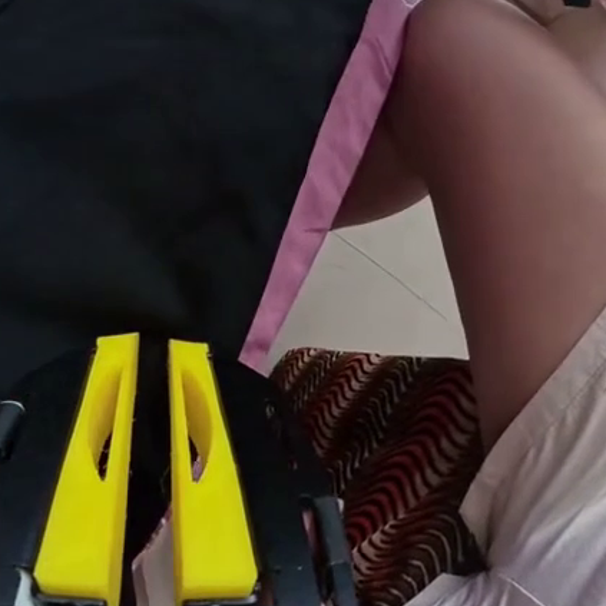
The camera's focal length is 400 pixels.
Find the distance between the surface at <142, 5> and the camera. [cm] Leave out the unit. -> 18.1
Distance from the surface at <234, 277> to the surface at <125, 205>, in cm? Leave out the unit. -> 6.6
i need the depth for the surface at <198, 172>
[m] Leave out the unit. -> 0.195
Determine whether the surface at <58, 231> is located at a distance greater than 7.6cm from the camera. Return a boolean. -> true
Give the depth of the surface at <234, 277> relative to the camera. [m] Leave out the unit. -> 0.208
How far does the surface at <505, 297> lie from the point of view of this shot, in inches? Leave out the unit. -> 10.6
